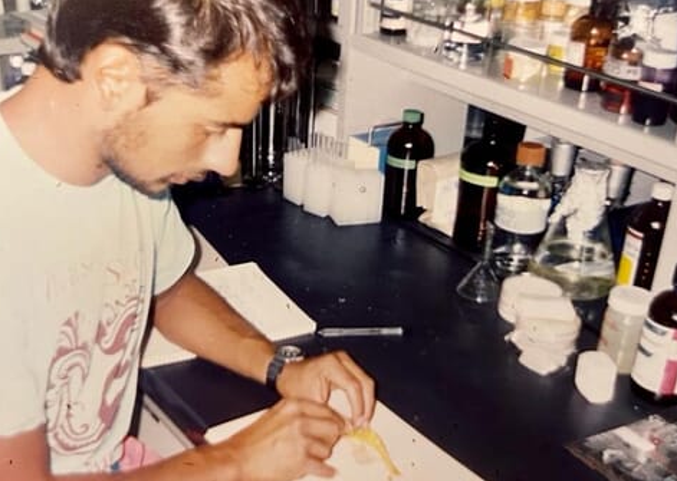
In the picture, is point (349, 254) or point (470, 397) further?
point (349, 254)

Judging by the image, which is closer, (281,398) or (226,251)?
(281,398)

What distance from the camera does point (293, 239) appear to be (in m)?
1.60

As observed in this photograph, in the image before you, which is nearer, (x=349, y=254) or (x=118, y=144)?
(x=118, y=144)

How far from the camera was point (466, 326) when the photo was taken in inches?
53.1

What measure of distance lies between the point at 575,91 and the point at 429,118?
488 millimetres

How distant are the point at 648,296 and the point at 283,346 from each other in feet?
1.75

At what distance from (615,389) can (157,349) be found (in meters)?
0.66

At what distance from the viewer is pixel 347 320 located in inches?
52.8

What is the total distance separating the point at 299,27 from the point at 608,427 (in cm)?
66

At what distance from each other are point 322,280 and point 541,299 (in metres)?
0.37

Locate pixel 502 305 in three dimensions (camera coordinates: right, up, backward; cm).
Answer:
(26, -10, -137)

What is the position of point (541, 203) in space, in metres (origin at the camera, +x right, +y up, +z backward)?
(0.34, 0.06, -1.43)

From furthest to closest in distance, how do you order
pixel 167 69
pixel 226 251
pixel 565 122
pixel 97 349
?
1. pixel 226 251
2. pixel 565 122
3. pixel 97 349
4. pixel 167 69

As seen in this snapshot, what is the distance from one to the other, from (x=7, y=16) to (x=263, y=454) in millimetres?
1635

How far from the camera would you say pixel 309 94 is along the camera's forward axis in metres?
1.83

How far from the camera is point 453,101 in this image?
181 cm

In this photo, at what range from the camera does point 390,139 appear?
1725 millimetres

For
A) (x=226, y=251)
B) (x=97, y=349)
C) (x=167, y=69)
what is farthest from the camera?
(x=226, y=251)

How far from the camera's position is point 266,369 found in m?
1.19

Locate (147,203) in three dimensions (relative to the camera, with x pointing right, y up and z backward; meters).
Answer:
(-0.26, 0.05, -1.18)

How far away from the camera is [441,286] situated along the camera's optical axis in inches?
57.5

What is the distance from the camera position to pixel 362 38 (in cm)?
162
